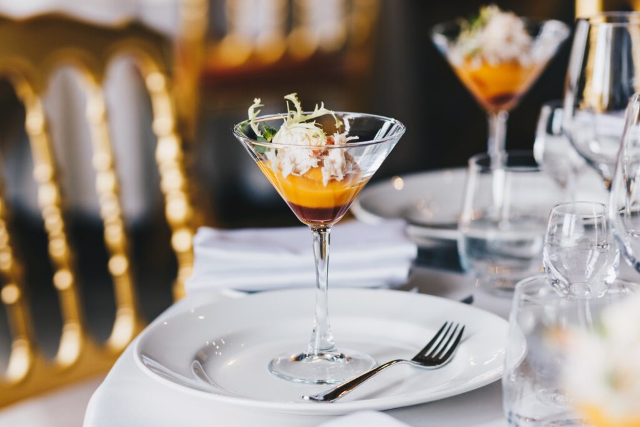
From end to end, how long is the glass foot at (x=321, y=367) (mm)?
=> 74
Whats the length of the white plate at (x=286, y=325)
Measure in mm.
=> 265
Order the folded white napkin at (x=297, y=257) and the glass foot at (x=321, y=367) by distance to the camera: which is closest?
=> glass foot
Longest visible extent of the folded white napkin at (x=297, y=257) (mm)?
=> 180
